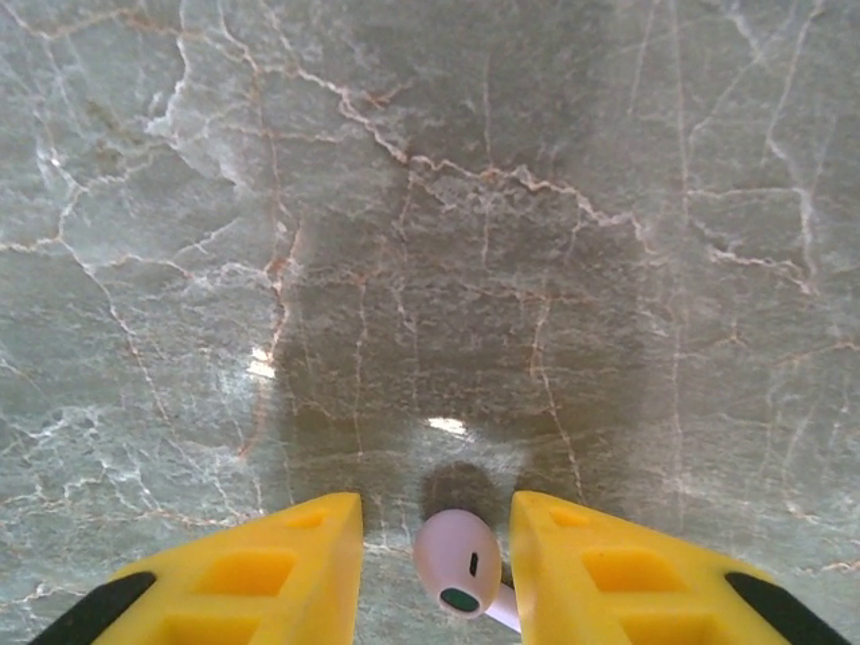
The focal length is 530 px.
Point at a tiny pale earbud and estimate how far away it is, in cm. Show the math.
Location: (454, 562)
Opposite edges: (425, 590), (503, 564)
Size in the image = sqrt((503 - 425)^2 + (590 - 564)^2) = 82 px
Actual size: about 1.4 cm
Depth = focal length * actual size / size in the image = 530 * 1.4 / 82 = 9.0 cm
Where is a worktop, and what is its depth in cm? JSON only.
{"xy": [403, 202], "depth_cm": 7.1}
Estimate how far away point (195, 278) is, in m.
0.077
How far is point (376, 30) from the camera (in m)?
0.062
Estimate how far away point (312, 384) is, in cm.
8.4
